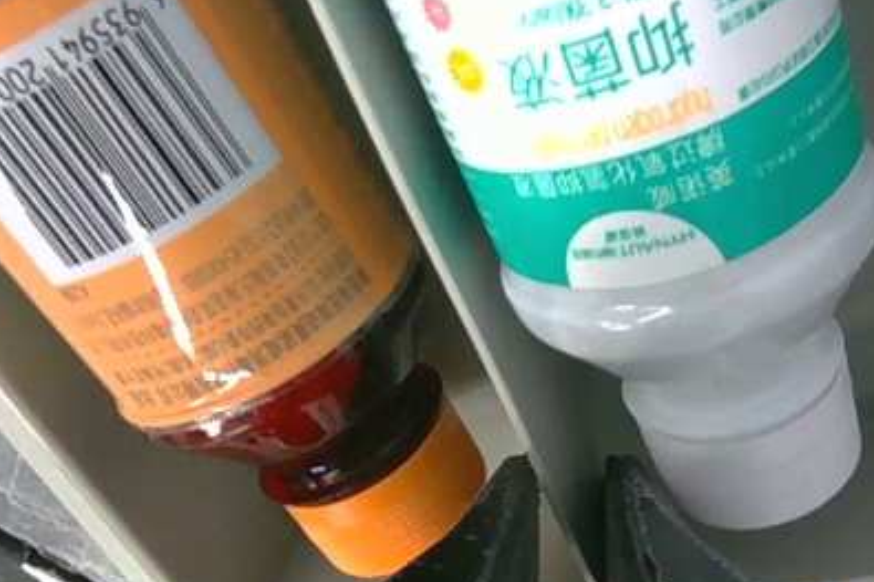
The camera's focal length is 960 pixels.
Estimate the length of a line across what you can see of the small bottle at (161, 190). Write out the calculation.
Actual span ≈ 4.0 cm
Endpoints: (34, 301), (306, 67)
Span in pixels = √((306 - 34)² + (301 - 67)²) = 359 px
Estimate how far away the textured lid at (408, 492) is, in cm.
13.4
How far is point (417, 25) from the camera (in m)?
0.09
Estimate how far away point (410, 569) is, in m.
0.10
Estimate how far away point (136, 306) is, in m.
0.10
